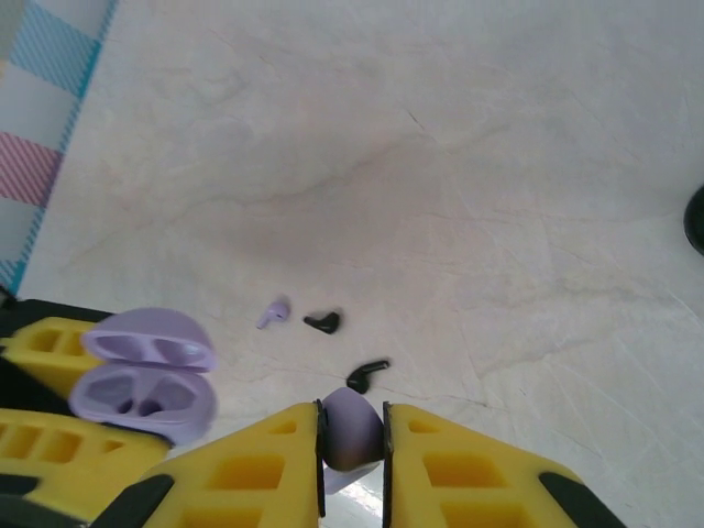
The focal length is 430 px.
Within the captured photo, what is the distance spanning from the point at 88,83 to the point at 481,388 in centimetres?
64.5

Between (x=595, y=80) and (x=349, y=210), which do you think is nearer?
(x=595, y=80)

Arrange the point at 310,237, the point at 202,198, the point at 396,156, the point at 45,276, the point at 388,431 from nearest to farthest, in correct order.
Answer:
the point at 388,431 → the point at 396,156 → the point at 310,237 → the point at 202,198 → the point at 45,276

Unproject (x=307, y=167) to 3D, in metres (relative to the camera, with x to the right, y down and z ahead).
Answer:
(-0.033, -0.081, 0.359)

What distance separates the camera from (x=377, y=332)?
29.8 centimetres

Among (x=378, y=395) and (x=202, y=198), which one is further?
(x=202, y=198)

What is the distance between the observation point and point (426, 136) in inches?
12.06

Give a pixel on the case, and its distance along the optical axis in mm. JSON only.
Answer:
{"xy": [149, 380], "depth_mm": 156}

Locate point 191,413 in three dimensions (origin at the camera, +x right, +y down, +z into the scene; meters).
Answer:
(-0.054, 0.051, 0.149)

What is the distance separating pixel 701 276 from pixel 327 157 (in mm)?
253

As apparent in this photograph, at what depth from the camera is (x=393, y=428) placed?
0.252ft

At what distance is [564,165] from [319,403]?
23.0 cm

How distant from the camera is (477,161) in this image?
0.928 feet

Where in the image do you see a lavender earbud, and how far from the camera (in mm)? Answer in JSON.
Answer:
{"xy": [352, 427], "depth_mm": 85}

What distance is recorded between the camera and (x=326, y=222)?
13.32 inches

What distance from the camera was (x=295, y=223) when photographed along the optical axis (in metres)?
0.354

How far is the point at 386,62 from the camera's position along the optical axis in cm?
33.5

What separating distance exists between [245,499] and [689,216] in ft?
0.806

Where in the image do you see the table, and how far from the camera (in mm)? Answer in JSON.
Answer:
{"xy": [495, 165], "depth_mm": 276}

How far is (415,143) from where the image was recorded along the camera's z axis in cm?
31.0
